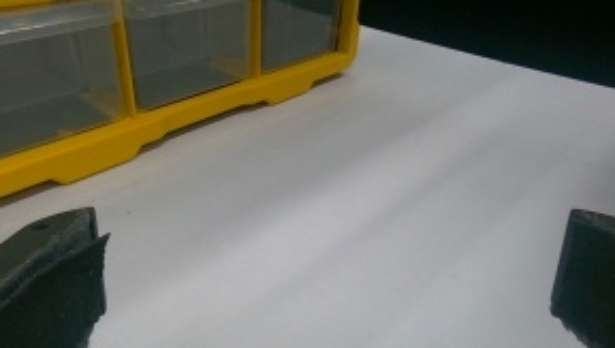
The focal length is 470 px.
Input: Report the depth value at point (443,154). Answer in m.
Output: 0.364
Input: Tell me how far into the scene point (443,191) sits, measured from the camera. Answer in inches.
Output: 12.6
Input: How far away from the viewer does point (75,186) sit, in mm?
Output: 290
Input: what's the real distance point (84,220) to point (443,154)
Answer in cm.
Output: 32.2
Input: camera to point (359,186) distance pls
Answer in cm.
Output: 31.6
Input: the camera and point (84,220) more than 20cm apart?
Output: no
